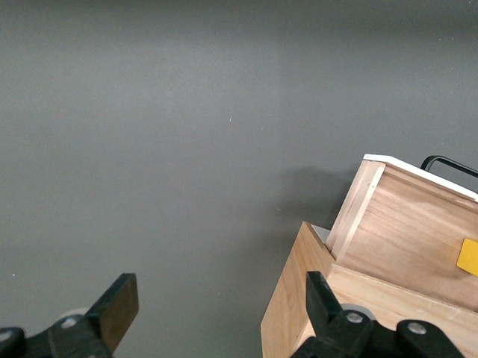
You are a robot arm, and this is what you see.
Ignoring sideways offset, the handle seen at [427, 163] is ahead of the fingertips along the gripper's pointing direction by 0.270 m.
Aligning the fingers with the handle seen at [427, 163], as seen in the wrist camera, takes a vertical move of 0.066 m up.
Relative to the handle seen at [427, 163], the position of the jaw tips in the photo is lower.
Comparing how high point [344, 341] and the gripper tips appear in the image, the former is lower.
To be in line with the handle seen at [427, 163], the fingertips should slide 0.287 m right.
